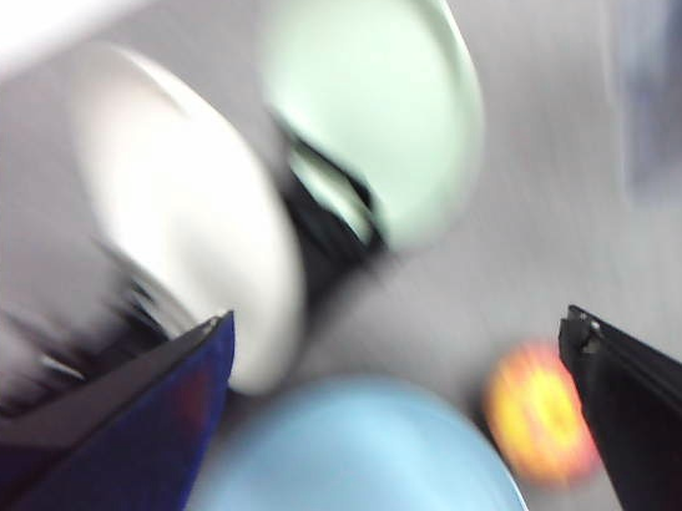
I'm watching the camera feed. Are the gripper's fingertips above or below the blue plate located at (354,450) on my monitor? above
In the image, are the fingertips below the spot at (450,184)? yes
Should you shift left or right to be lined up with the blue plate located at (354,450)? left
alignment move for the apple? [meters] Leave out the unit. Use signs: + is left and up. [-0.082, -0.161]
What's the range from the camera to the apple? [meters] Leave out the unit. 0.341
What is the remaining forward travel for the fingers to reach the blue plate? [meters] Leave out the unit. 0.186
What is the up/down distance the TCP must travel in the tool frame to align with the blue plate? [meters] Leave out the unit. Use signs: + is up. -0.211
